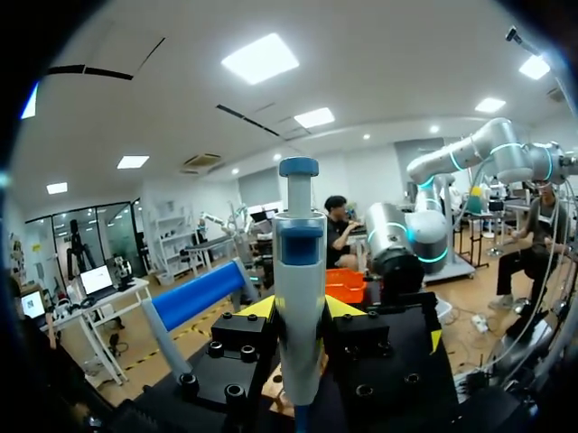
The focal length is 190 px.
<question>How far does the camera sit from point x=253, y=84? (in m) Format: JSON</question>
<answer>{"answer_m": 1.71}</answer>
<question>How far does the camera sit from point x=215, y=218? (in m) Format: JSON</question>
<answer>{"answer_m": 2.86}</answer>
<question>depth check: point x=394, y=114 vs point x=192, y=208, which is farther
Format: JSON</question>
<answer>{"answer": "point x=192, y=208"}</answer>
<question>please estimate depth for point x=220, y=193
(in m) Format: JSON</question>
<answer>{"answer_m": 5.88}</answer>
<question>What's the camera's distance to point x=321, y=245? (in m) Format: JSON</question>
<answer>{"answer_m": 0.09}</answer>
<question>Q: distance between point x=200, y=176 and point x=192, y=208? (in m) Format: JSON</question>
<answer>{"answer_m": 0.94}</answer>
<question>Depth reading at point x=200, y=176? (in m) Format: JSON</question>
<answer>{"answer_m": 4.77}</answer>
